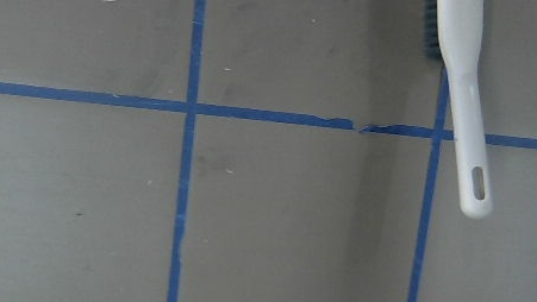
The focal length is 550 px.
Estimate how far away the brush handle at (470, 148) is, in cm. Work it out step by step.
True size ≈ 12.2 cm
Edge pixels: (463, 74), (477, 217)
Apparent size = sqrt((477 - 463)^2 + (217 - 74)^2) = 144 px
Distance from the camera = focal length * true size / apparent size = 550 * 12.2 / 144 = 46.6 cm
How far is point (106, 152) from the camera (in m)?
0.507
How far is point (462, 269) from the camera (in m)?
0.558
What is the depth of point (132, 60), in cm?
49.7
